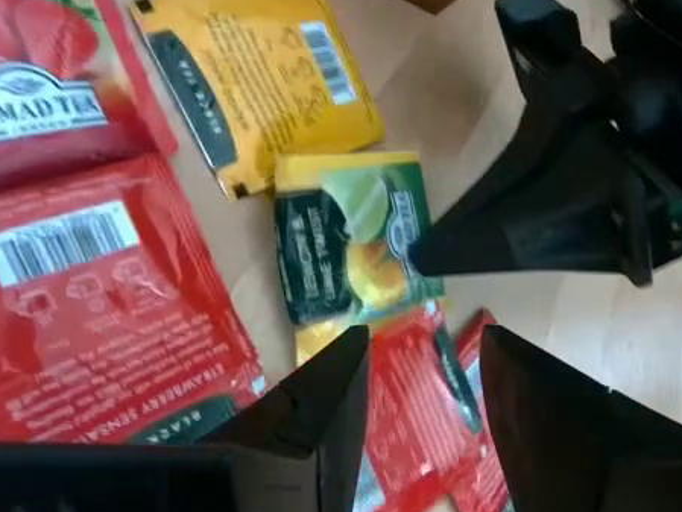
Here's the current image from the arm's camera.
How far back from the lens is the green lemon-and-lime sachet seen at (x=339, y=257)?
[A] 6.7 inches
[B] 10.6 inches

[A]

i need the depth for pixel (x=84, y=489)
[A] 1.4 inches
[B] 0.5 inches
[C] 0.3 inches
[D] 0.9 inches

[A]

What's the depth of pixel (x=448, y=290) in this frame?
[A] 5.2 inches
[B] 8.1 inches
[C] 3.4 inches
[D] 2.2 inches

[B]

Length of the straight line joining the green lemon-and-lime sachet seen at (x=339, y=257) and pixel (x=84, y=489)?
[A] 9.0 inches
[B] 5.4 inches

[B]

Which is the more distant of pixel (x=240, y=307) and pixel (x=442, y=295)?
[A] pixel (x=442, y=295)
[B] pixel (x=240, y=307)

[A]

